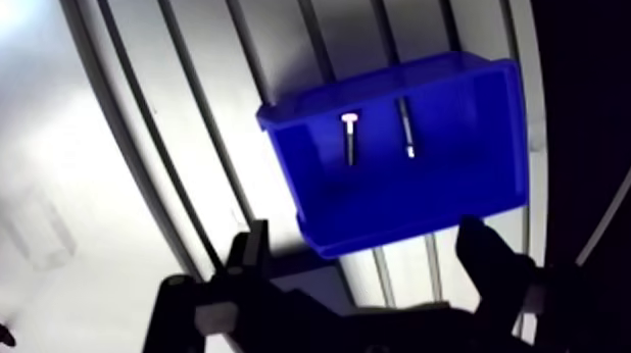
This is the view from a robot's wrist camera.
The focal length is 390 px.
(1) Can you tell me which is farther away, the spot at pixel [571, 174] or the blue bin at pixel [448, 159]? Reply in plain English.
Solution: The spot at pixel [571, 174], I'd say.
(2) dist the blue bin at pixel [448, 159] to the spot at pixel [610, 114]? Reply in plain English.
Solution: My estimate is 1.402 m.
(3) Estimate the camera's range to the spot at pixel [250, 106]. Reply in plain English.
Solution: Around 0.296 m.
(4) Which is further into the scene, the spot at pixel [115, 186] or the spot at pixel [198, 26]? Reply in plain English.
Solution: Probably the spot at pixel [115, 186].
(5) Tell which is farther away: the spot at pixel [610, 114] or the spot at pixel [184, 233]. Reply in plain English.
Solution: I'd go with the spot at pixel [610, 114].
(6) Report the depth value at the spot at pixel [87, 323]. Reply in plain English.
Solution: Looks like 0.394 m.
